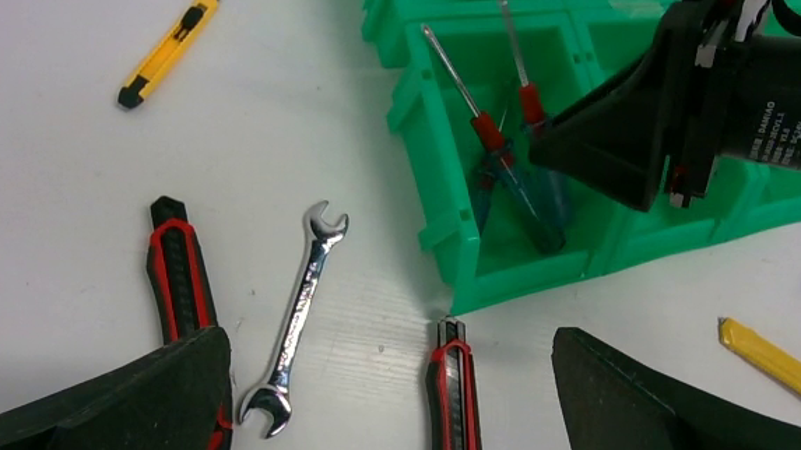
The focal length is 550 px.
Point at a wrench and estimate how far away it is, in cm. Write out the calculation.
Pixel: (269, 397)
Edge pixels: (265, 411), (329, 224)
Apparent size = sqrt((329 - 265)**2 + (411 - 224)**2) = 198 px
Actual size ~ 12.6 cm
Distance from the camera = focal length * actual size / apparent size = 550 * 12.6 / 198 = 35.0 cm
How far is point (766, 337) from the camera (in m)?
0.470
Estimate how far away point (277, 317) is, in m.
0.351
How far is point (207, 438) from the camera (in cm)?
13.7
